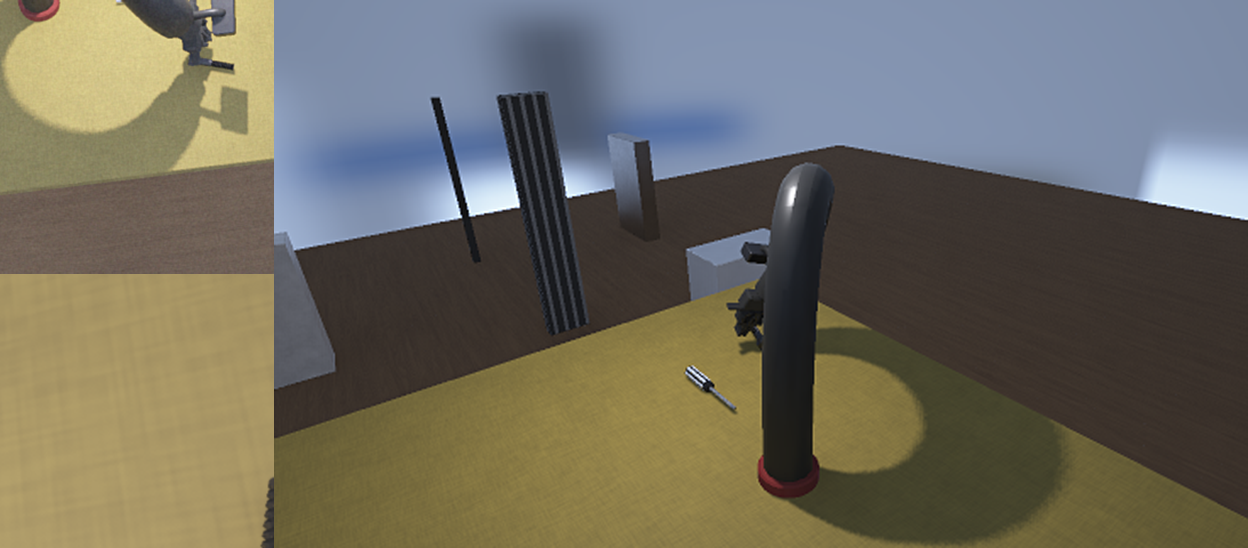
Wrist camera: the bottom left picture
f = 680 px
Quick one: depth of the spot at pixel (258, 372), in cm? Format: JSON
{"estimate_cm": 20.2}
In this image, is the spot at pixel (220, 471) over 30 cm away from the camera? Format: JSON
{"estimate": false}
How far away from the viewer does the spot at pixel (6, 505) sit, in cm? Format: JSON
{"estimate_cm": 20.2}
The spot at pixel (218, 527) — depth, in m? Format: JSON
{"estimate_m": 0.187}
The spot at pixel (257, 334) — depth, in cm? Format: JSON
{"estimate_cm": 20.7}
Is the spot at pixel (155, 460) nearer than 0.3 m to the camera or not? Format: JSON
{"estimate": true}
